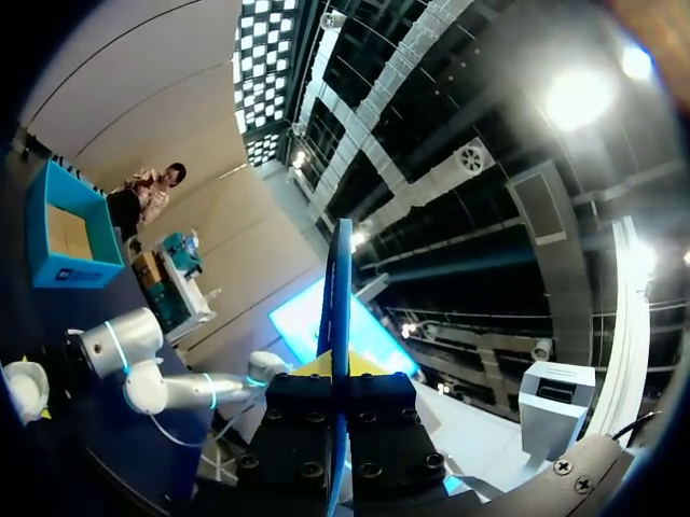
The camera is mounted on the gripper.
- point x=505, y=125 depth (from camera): 2.11 m
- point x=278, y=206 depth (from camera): 2.41 m
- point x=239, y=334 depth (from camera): 1.94 m
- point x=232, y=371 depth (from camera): 1.81 m
